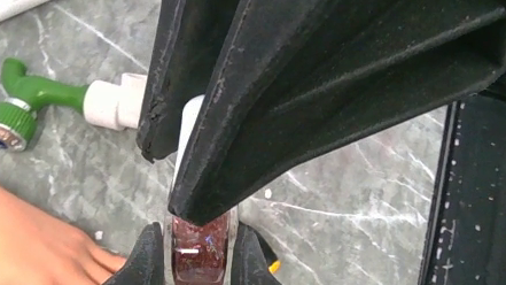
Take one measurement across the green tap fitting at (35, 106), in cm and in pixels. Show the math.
Actual span ≈ 6.8 cm
Endpoints: (19, 151), (45, 79)
Span in pixels = √((45 - 19)² + (151 - 79)²) = 77 px
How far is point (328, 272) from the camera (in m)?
0.39
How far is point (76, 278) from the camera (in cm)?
35.4
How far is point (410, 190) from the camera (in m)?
0.42
